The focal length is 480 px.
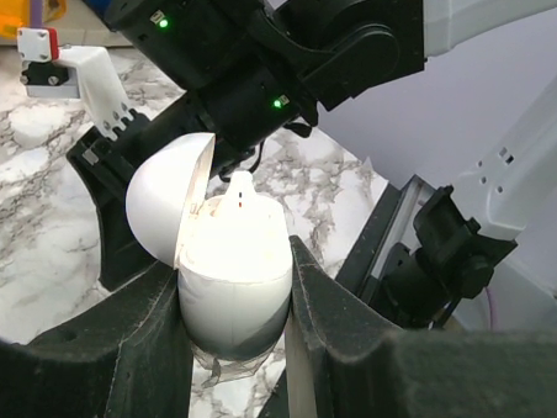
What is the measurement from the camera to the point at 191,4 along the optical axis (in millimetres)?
242

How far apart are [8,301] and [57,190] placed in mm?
120

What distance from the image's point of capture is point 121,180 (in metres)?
0.302

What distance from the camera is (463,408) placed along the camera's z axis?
0.107ft

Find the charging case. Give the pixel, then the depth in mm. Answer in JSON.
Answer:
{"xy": [234, 285], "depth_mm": 92}

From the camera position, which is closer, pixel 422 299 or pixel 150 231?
pixel 150 231

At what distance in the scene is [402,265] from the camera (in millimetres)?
542

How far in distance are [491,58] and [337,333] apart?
0.712 meters

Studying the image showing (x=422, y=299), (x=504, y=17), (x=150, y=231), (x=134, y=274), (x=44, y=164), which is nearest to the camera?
(x=150, y=231)

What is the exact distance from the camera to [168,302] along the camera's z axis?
0.094m

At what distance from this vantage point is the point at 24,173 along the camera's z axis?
414 millimetres

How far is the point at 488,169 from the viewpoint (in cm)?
43.4

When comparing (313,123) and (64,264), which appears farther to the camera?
(64,264)

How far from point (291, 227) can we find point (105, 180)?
0.288 meters

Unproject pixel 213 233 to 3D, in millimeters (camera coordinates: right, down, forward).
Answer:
(-14, 5, 107)

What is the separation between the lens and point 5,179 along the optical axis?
399 mm

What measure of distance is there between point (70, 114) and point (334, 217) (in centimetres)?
33.3

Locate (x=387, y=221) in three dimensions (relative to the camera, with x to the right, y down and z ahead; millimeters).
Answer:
(151, 17, 679)
